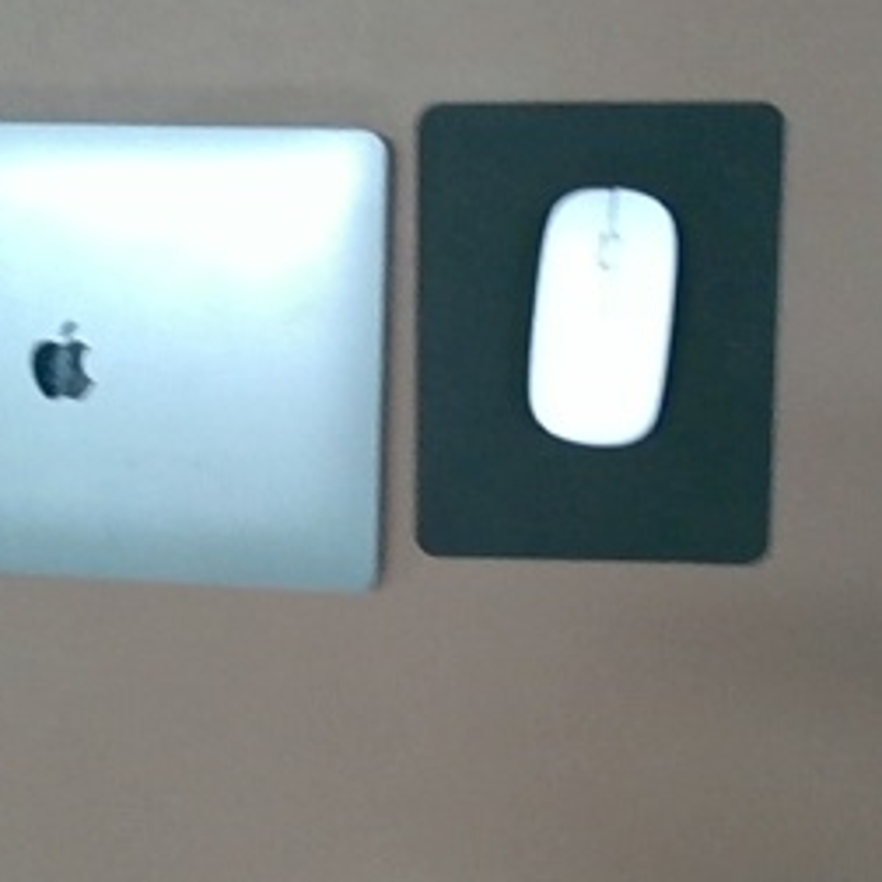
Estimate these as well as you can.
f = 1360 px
The real width of the mouse is roughly 0.060 m.
The mouse sits 0.603 m from the camera.
